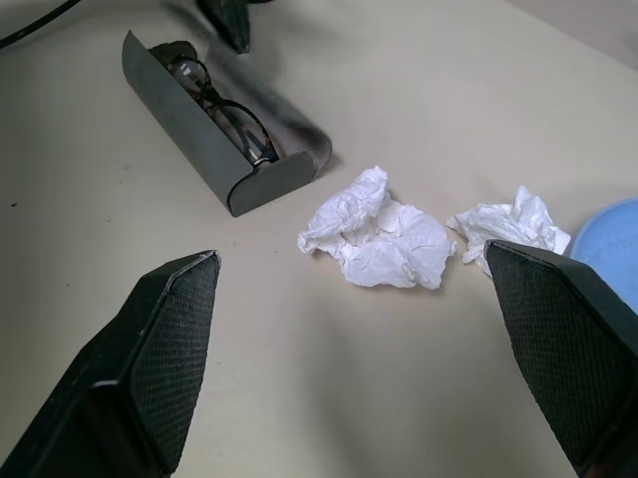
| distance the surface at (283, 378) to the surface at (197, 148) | 13.2cm. |
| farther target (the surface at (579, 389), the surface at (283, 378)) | The surface at (283, 378). |
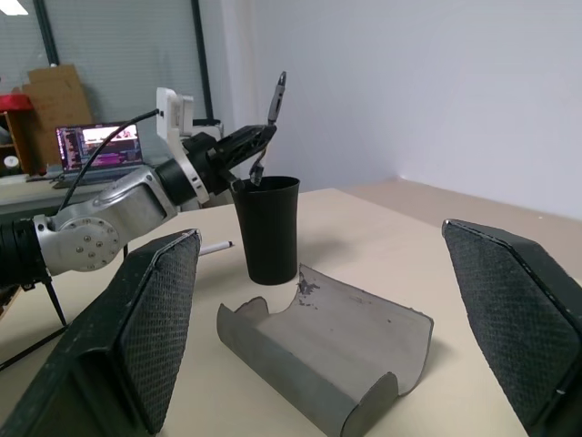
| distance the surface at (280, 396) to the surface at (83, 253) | 22.0cm. |
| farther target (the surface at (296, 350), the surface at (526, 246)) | The surface at (296, 350). |
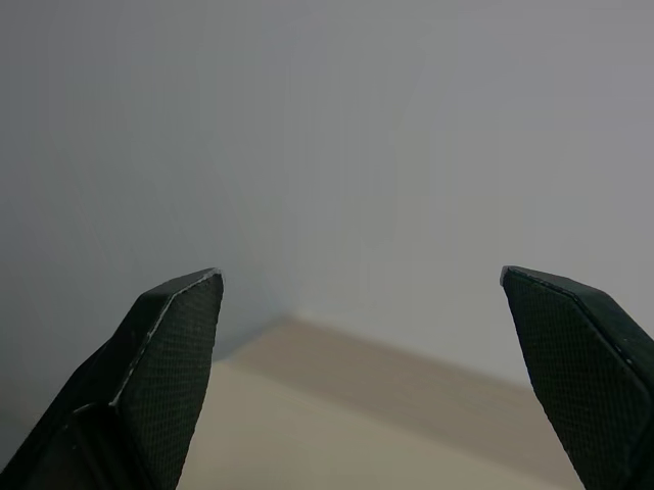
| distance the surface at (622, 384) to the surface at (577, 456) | 2.1cm. |
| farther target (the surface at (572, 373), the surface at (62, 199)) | The surface at (62, 199). |
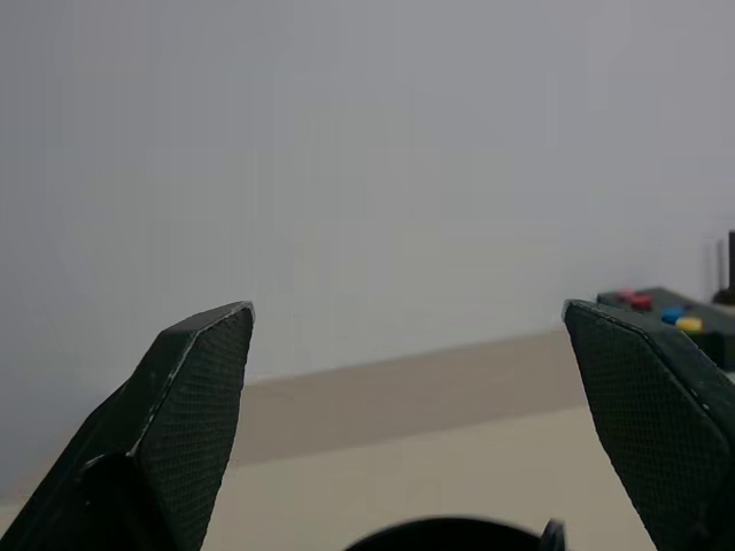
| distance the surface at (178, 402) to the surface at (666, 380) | 7.2cm. |
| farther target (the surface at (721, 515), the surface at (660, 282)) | The surface at (660, 282). |
